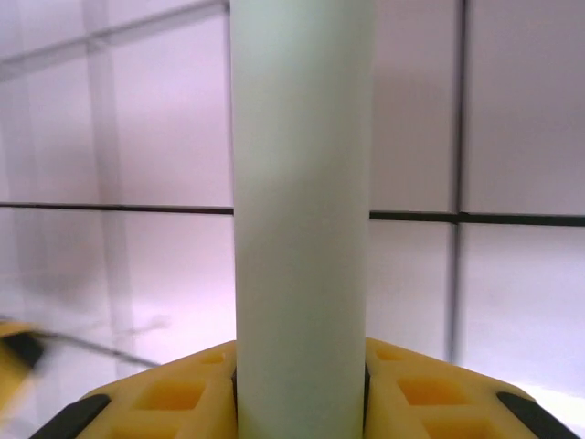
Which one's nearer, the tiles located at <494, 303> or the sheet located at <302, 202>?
Should be the sheet.
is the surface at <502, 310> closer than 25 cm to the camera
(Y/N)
Y
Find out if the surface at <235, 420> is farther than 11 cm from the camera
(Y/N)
N
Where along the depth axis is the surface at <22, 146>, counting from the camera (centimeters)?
That's 26.4 cm.
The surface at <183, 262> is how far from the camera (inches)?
It's 8.1 in away.
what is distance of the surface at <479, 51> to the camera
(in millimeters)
Approximately 127 mm.
